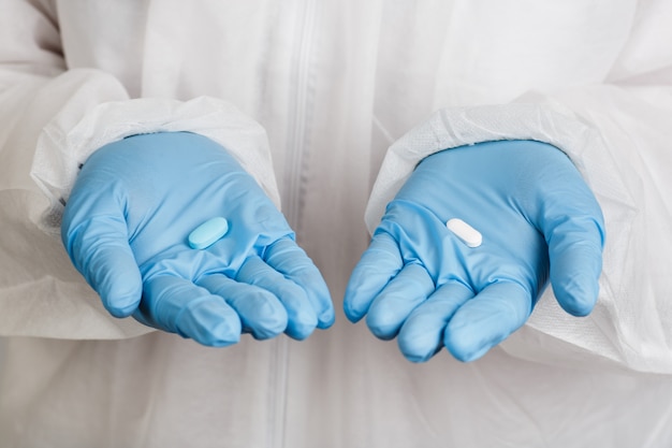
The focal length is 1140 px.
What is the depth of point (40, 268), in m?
0.624
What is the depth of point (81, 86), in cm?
61.5
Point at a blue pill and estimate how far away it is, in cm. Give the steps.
Location: (208, 233)
Endpoints: (189, 245), (228, 221)
Size in the image = √((228 − 189)² + (245 − 221)²) = 46 px
True size ≈ 2.2 cm
Distance from the camera = focal length × true size ÷ size in the image = 1140 × 2.2 ÷ 46 = 54.5 cm
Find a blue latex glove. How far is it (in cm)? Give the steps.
Location: (158, 253)
Endpoints: (78, 177), (327, 326)
Size in the image = √((327 − 78)² + (326 − 177)²) = 290 px
True size ≈ 13.8 cm
Distance from the camera = focal length × true size ÷ size in the image = 1140 × 13.8 ÷ 290 = 54.2 cm
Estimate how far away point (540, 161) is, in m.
0.567
